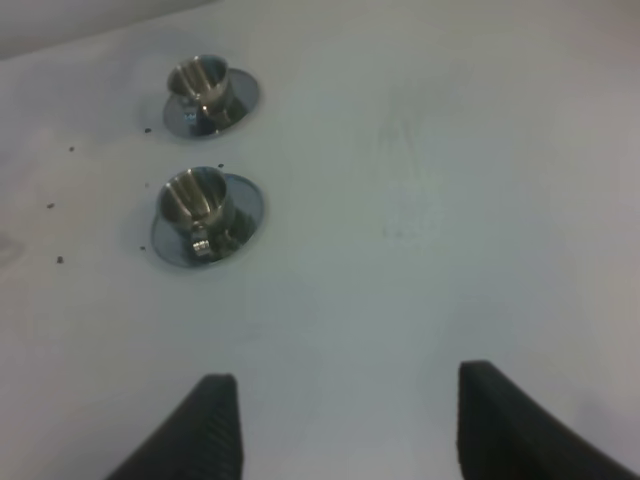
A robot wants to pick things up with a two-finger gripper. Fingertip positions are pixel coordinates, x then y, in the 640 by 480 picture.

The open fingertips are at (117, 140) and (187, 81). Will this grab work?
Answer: No

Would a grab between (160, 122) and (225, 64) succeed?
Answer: Yes

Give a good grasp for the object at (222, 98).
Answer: [[159, 109], [247, 73]]

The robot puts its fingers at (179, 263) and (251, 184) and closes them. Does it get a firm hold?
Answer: Yes

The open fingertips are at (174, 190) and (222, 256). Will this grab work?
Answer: Yes

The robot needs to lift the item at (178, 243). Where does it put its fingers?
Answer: [[162, 258], [262, 204]]

